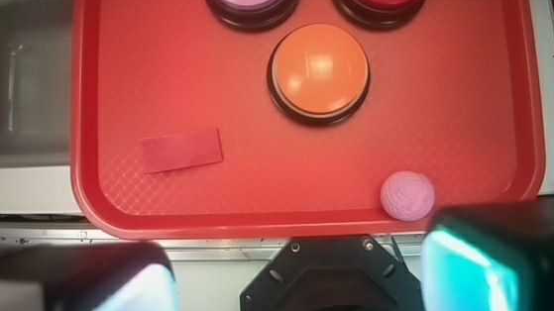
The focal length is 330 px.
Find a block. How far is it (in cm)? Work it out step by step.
Pixel: (180, 150)
Edge pixels: (141, 157), (220, 144)
Apparent span = √((220 - 141)² + (157 - 144)²) = 80 px
Actual span ≈ 7.2 cm
Depth = focal length × actual span / apparent span = 330 × 7.2 / 80 = 29.7 cm
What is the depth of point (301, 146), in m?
0.29
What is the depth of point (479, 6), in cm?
30.3
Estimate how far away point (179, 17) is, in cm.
29.9
